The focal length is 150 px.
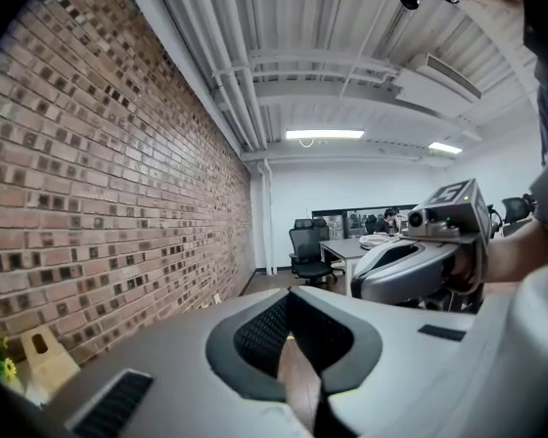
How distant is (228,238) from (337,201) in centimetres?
247.0

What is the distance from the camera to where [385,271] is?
3.76 inches

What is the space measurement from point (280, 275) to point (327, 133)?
8.781 feet

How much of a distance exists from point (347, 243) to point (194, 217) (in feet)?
6.12

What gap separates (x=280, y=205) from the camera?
3.20 metres

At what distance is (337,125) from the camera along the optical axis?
7.734 feet

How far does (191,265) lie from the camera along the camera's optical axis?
1.08 metres

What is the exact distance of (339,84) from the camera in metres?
1.40

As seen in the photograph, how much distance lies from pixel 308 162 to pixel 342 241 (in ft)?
6.65

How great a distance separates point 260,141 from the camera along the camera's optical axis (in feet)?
7.68

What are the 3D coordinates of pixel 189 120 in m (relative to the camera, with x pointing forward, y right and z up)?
(1.043, -0.743, 0.836)

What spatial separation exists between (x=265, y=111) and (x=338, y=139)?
1.56 m

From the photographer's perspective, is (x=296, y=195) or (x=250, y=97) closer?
(x=250, y=97)

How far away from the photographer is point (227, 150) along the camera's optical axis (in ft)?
6.50

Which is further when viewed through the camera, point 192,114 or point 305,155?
point 305,155

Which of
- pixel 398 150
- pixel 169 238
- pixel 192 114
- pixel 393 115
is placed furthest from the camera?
pixel 398 150

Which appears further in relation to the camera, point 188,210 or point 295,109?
point 295,109

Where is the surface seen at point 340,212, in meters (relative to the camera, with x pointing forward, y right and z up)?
(3.226, 1.526, 0.142)

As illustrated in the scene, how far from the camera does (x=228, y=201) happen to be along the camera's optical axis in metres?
2.01

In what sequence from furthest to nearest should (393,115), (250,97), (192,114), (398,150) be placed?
(398,150) > (393,115) > (250,97) > (192,114)

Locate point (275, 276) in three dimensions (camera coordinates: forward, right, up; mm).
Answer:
(2878, 22, -1154)

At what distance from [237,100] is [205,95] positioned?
340mm

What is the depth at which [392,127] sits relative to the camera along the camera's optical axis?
7.054 ft
